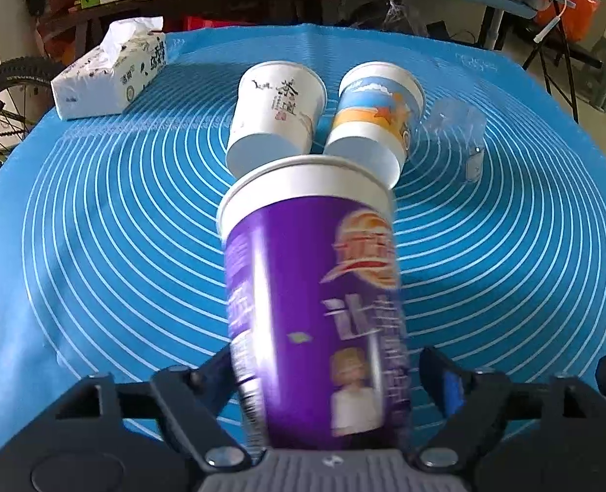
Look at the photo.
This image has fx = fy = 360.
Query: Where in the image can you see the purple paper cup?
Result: [313, 296]
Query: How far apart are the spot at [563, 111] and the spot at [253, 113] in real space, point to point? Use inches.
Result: Roughly 16.7 in.
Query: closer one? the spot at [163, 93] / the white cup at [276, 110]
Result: The white cup at [276, 110].
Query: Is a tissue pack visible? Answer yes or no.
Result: Yes.
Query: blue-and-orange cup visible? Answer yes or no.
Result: Yes.
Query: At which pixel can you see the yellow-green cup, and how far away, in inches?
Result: Not visible.
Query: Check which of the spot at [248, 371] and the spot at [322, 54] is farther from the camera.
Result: The spot at [322, 54].
